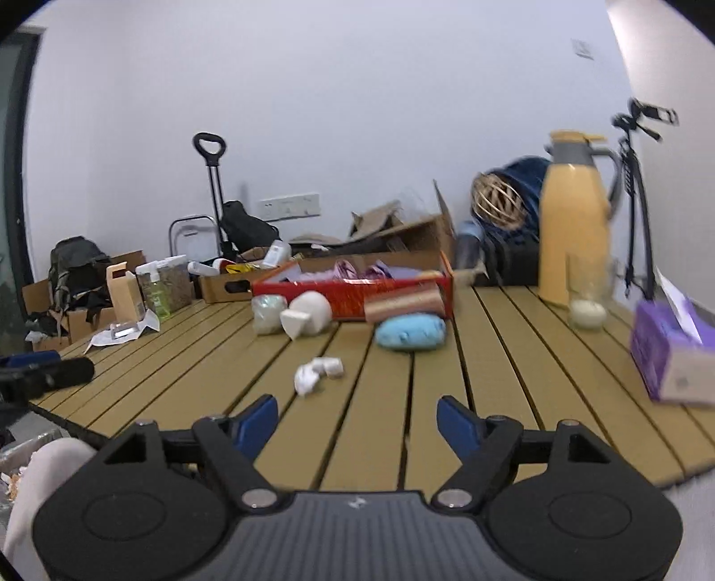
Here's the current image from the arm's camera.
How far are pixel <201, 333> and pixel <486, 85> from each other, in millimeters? 1234 mm
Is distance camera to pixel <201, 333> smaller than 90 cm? Yes
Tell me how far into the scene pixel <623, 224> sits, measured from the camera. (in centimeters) 97.7 cm
